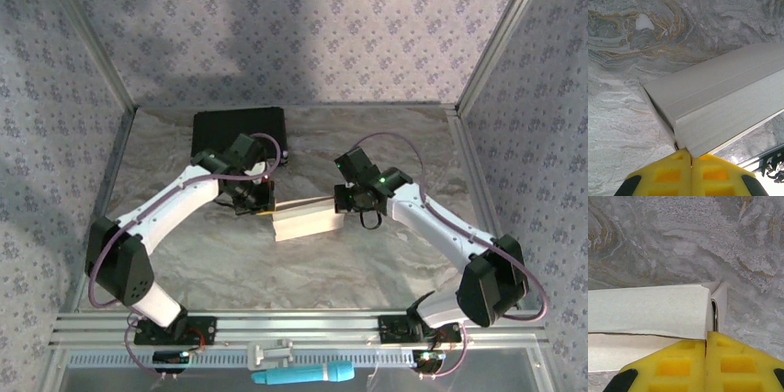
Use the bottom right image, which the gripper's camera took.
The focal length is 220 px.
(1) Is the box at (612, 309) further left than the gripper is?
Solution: Yes
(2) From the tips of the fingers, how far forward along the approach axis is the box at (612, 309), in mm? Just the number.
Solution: 11
